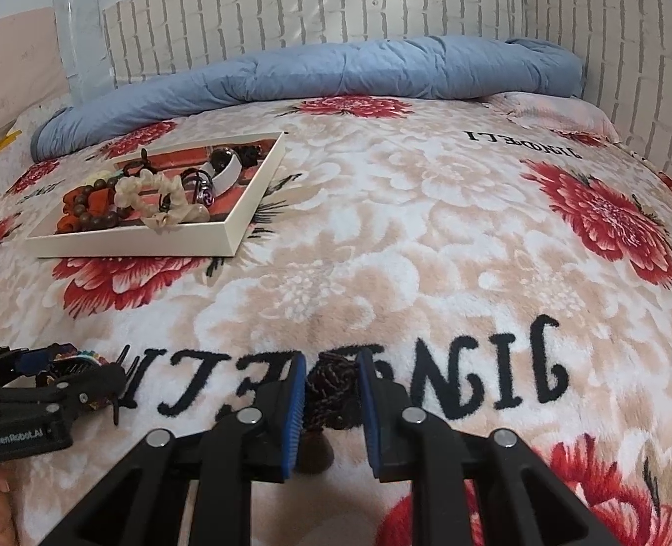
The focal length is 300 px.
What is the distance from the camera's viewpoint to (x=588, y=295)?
0.183 m

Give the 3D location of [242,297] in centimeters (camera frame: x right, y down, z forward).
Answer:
(-6.7, 1.7, 20.9)

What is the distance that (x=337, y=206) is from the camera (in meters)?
0.285

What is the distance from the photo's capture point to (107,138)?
71.6cm

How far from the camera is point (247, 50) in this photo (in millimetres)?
940

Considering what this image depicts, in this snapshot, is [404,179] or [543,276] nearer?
[543,276]

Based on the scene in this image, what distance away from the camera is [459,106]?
26.24 inches

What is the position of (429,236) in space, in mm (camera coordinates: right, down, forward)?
(77, -30, 241)

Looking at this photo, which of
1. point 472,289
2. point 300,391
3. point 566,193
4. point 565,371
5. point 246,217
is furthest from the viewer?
point 566,193

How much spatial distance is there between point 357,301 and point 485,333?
84 millimetres

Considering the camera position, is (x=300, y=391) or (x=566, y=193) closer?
(x=300, y=391)

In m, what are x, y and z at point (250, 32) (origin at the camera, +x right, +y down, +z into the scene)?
(-0.331, -0.957, 0.888)

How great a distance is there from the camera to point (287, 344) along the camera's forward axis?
17.6 centimetres

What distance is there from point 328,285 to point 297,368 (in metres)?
0.104

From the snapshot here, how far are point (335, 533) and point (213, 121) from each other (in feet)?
2.475

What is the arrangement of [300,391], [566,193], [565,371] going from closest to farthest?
1. [300,391]
2. [565,371]
3. [566,193]

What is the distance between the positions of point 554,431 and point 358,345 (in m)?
0.126

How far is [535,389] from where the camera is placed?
0.449ft

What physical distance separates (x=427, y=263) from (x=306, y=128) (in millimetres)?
381

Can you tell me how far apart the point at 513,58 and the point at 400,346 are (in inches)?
34.62

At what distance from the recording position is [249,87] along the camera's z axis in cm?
69.1

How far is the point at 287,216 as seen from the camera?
11.12 inches

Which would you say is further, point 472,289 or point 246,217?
point 246,217
